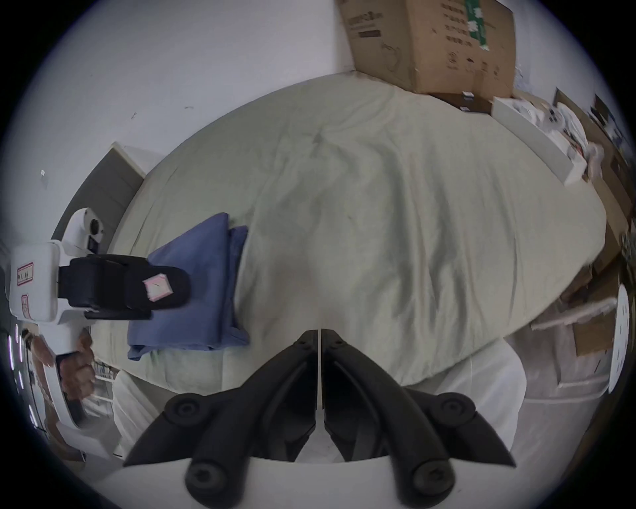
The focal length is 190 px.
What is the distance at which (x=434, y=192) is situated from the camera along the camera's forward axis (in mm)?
209

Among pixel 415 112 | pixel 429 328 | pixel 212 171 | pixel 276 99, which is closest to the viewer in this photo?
pixel 429 328

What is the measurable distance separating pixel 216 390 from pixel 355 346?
178 millimetres

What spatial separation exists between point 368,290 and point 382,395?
0.132 metres

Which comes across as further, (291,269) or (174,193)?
(174,193)

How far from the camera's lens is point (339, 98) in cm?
43.6

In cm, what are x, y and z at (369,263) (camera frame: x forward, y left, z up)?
(19.1, -5.4, -0.9)

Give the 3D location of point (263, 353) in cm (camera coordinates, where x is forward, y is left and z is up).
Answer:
(17.6, 5.7, -10.4)

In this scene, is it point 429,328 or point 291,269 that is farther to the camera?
point 291,269

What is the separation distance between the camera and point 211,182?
0.371m

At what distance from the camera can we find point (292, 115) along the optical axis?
0.438m

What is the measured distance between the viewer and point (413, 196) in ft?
0.698

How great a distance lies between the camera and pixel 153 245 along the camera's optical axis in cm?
34.0

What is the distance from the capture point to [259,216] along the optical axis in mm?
263

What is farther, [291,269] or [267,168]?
[267,168]

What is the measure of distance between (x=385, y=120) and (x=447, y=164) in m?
0.179

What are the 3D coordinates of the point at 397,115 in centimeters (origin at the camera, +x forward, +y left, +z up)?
(31.8, -17.5, 30.8)

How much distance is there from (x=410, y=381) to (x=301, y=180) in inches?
11.56

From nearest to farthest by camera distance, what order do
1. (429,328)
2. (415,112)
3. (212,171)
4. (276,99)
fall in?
(429,328) < (415,112) < (212,171) < (276,99)

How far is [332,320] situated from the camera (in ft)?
0.573

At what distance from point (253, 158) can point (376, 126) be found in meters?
0.267

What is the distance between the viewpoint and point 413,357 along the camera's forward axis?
139 millimetres

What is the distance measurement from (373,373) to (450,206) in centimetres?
22.1
